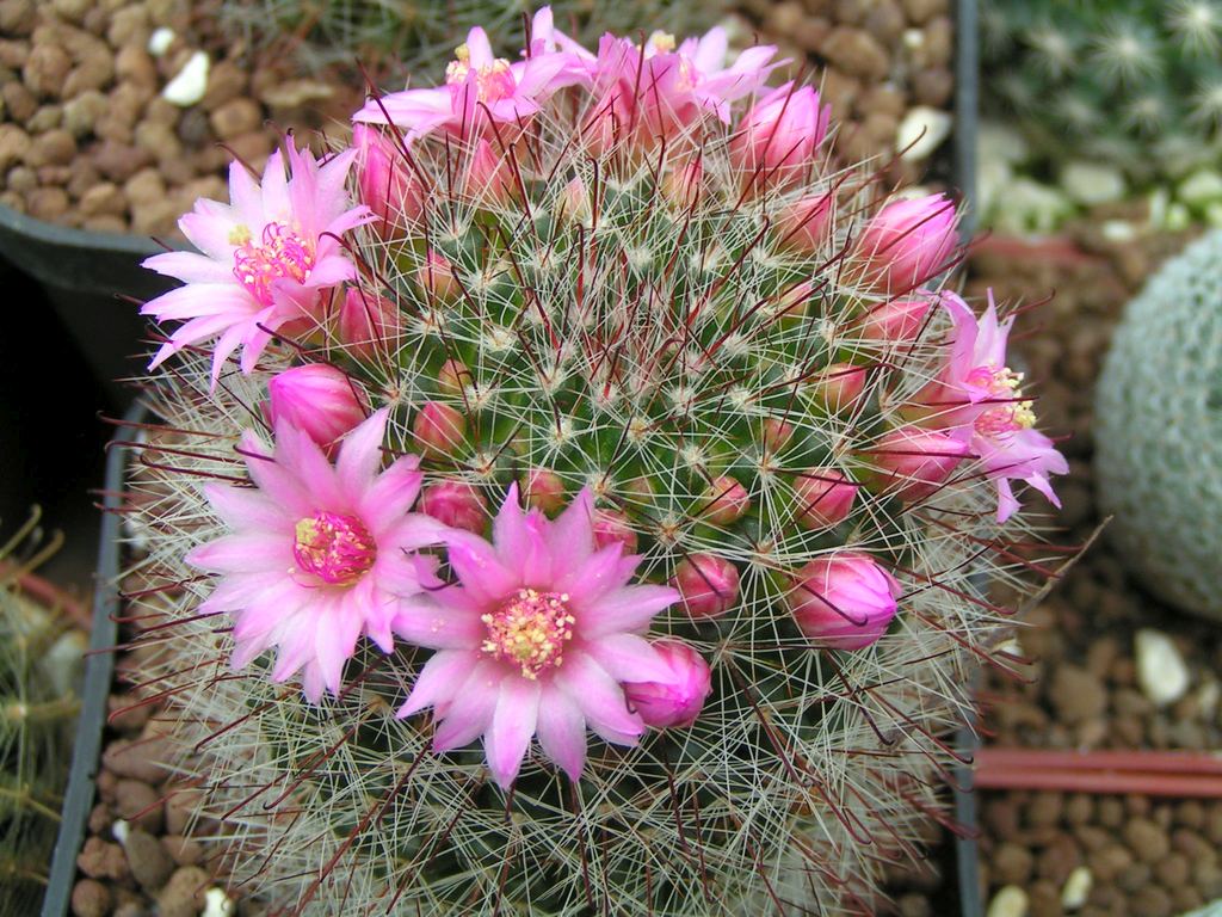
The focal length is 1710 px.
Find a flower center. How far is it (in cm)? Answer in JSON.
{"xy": [530, 631], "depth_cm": 11.2}
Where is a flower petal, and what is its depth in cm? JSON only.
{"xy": [511, 728], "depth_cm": 11.2}
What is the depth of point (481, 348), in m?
0.125
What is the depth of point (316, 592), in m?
0.117
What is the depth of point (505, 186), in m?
0.134
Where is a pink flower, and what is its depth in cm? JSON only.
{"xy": [536, 641], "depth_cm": 11.2}
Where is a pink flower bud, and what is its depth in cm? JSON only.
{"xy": [844, 601], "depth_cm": 12.0}
